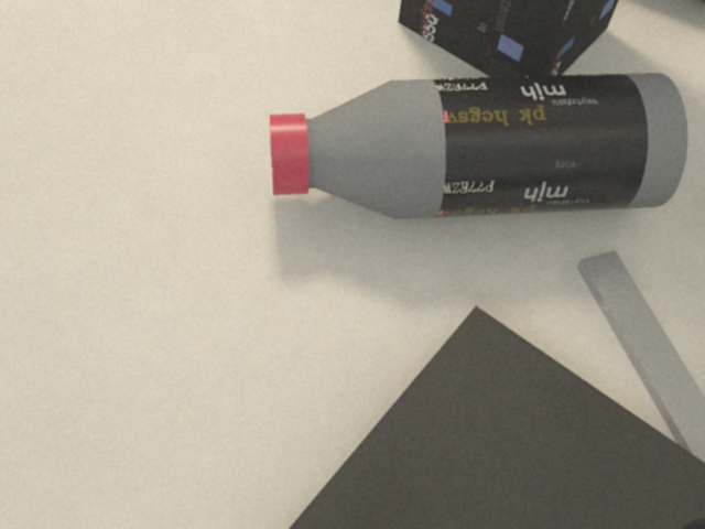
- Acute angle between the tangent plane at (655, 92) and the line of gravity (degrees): 87
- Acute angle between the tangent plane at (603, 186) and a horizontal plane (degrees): 78
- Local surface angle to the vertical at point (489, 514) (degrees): 90
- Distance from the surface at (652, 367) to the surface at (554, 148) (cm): 8
